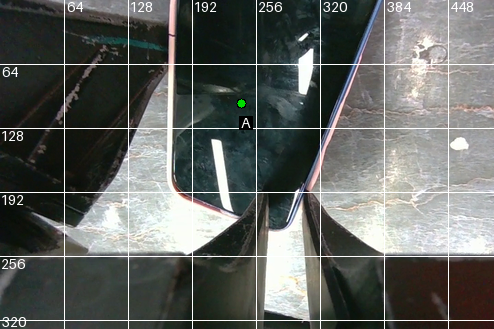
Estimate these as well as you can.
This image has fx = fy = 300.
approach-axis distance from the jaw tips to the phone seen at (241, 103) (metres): 0.023
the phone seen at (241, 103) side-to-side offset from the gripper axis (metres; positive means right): -0.019
